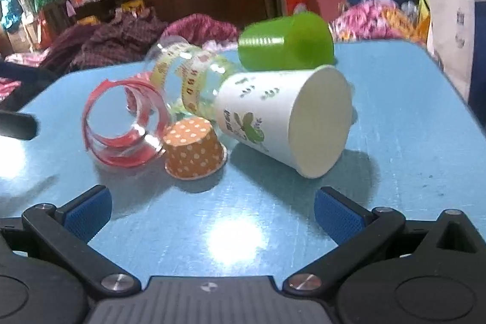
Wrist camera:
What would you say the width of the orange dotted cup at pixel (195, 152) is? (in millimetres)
45 mm
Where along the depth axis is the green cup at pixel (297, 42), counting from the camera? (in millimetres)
285 mm
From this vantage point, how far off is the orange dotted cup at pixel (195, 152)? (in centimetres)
22.6 cm
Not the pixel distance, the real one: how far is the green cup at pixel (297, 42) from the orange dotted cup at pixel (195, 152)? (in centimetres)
14.3 cm
